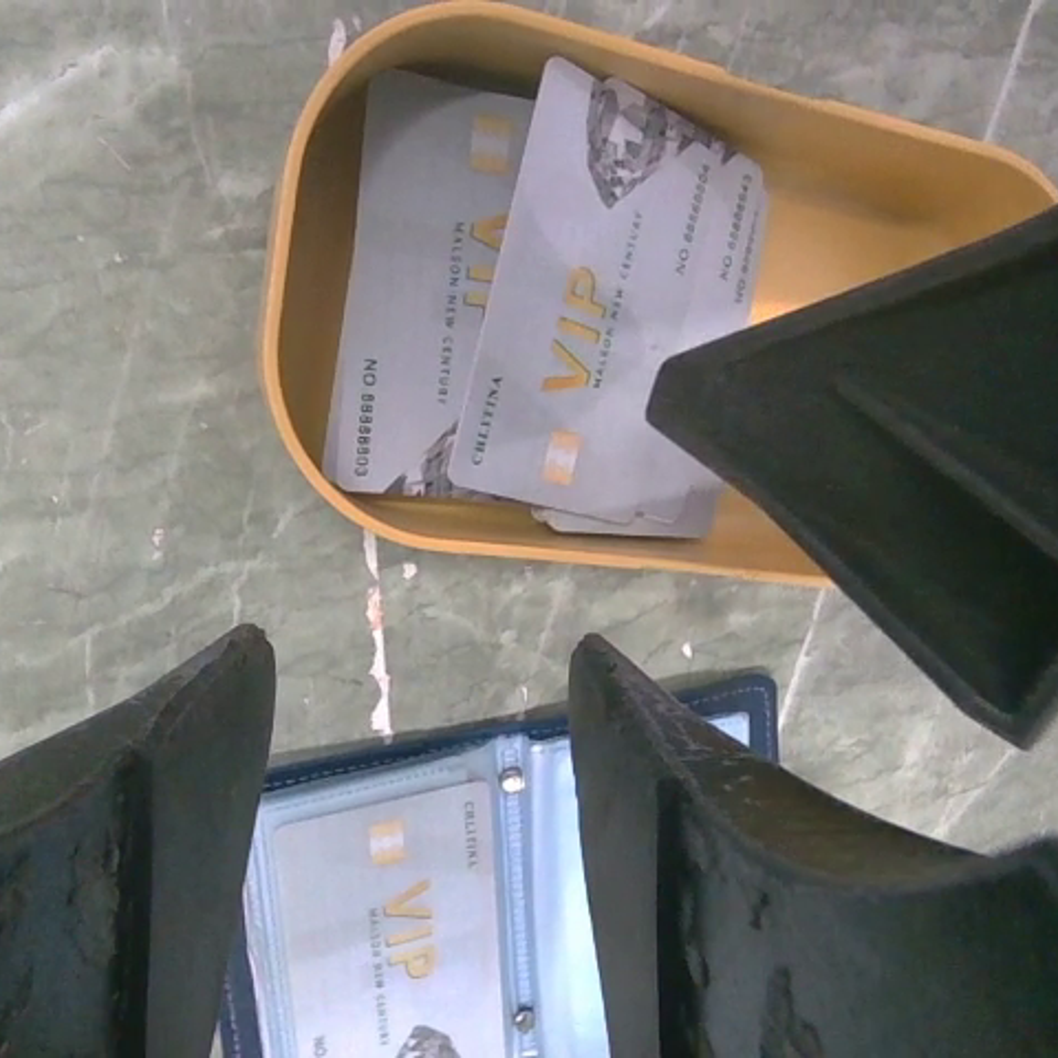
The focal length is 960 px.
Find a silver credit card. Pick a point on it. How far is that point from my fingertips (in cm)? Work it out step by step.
Where the fingertips would meet: pixel (418, 647), depth ≈ 14.9 cm
Silver credit card: pixel (386, 871), depth ≈ 23.0 cm
Forward = object depth - fingertip depth = 23.0 - 14.9 = 8.1 cm
Right of the fingertips ≈ -1.1 cm
Down from the fingertips ≈ 6.4 cm
Straight-line distance = sqrt(forward^2 + right^2 + down^2) = sqrt(8.1^2 + (-1.1)^2 + 6.4^2) = 10.4 cm
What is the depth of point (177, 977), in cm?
9.9
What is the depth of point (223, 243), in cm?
20.7
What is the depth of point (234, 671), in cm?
12.2
